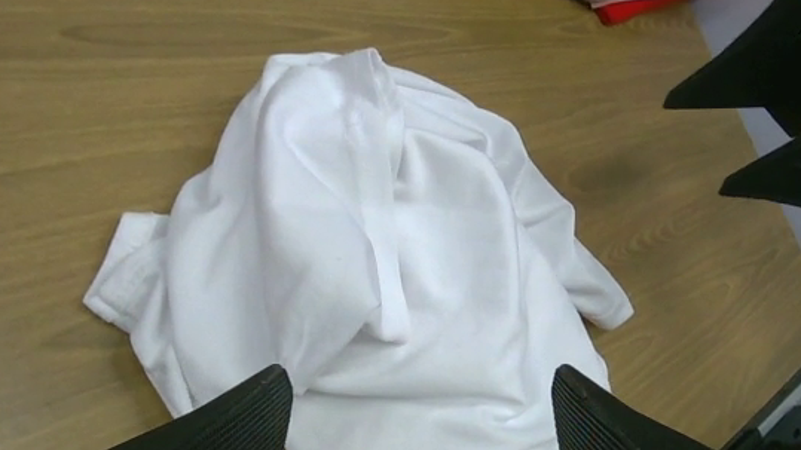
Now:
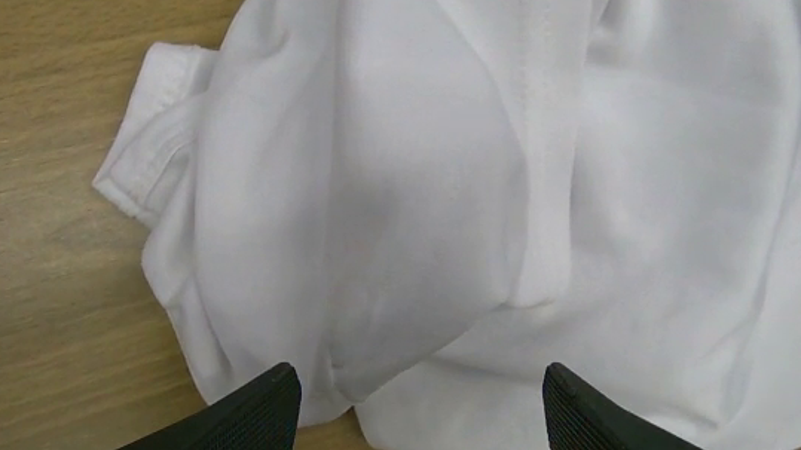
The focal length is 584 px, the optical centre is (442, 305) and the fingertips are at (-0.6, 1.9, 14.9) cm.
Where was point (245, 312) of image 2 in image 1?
[212, 359]
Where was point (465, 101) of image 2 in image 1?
[334, 217]
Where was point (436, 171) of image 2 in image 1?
[326, 250]
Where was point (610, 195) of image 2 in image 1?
[424, 275]
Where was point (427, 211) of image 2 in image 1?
[326, 269]
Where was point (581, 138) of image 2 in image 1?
[400, 243]
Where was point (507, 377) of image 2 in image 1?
[386, 399]
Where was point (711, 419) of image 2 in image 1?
[517, 397]
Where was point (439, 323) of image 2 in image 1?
[343, 330]
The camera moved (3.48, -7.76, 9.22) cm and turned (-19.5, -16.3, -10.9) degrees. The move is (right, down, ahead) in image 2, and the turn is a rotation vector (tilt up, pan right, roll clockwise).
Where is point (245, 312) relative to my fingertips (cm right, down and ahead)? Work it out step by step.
Same point in image 1: (212, 359)
Lens distortion: small
Without the rotation = (212, 359) rotated by (19.5, 16.3, 10.9) degrees = (398, 132)
Disparity in y = 132 - 312 = -180 px
Pixels from centre = 132 - 305 = -173 px
Depth = (focal length * move down - pixels from centre * move ahead) / disparity = (584 * (-7.76) - (-173) * 9.22) / (-180) = (-4531.84 - (-1595.06)) / (-180) = -2936.78 / (-180) = 16.3 cm
Right of the camera = (x - centre x) * depth / focal length = (245 - 442) * 16.3 / 584 = -5.5 cm
Down from the camera = (y - centre y) * depth / focal length = (312 - 305) * 16.3 / 584 = 0.2 cm
Offset = (right, down, depth) - fingertips = (-5.5, 0.2, 16.3) - (-0.6, 1.9, 14.9) = (-4.9, -1.7, 1.4) cm
Between the fingers? no
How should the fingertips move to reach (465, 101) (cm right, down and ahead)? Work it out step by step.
Same point in image 1: (334, 217)
Lens distortion: small
Without the rotation = (334, 217) rotated by (19.5, 16.3, 10.9) degrees = (541, -10)
Disparity in y = -10 - 101 = -111 px
Pixels from centre = -10 - 305 = -315 px
Depth = (focal length * move down - pixels from centre * move ahead) / disparity = (584 * (-7.76) - (-315) * 9.22) / (-111) = (-4531.84 - (-2904.3)) / (-111) = -1627.54 / (-111) = 14.7 cm
Right of the camera = (x - centre x) * depth / focal length = (465 - 442) * 14.7 / 584 = 0.6 cm
Down from the camera = (y - centre y) * depth / focal length = (101 - 305) * 14.7 / 584 = -5.1 cm
Offset = (right, down, depth) - fingertips = (0.6, -5.1, 14.7) - (-0.6, 1.9, 14.9) = (1.2, -7.0, -0.2) cm
Between the fingers? no
